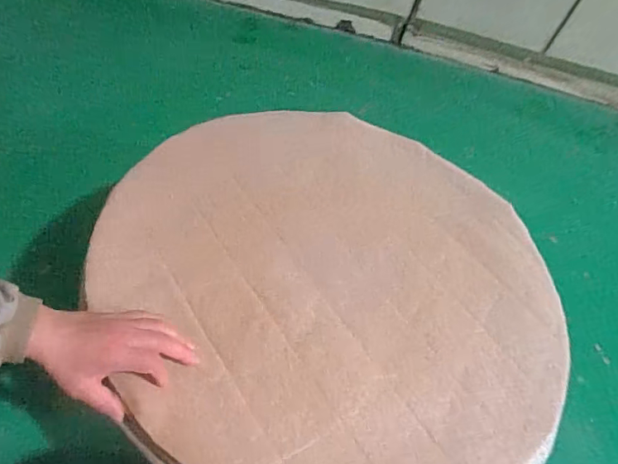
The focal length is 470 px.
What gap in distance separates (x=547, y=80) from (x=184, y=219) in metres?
1.170

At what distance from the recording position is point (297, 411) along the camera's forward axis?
0.452 metres

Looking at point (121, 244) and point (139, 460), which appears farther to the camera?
point (139, 460)

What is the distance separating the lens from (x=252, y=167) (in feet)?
2.046

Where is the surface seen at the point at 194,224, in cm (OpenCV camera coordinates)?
(-14.2, -0.9, 55.7)

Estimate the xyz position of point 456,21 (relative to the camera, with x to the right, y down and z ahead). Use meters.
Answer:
(0.378, -0.549, 1.323)

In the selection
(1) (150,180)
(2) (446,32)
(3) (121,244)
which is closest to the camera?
(3) (121,244)

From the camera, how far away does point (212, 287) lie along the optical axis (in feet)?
1.700

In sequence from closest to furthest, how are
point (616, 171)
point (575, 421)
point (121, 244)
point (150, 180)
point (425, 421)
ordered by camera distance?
point (425, 421), point (121, 244), point (150, 180), point (575, 421), point (616, 171)

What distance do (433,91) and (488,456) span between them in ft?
3.755

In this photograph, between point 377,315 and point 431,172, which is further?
point 431,172

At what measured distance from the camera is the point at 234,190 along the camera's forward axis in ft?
1.965

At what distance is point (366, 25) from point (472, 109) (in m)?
0.379

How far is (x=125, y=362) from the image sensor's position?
1.314 feet

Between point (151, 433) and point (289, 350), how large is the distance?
0.528ft

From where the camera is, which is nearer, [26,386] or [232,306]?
[232,306]

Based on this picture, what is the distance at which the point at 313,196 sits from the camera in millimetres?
623

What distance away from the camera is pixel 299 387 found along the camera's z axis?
46.7cm

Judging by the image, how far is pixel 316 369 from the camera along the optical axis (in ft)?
1.583

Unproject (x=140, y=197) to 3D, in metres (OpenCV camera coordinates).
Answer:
(-0.209, -0.042, 0.557)

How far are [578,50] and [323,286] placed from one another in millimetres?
1114

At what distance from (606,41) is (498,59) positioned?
23.5 centimetres

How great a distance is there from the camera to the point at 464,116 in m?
1.383
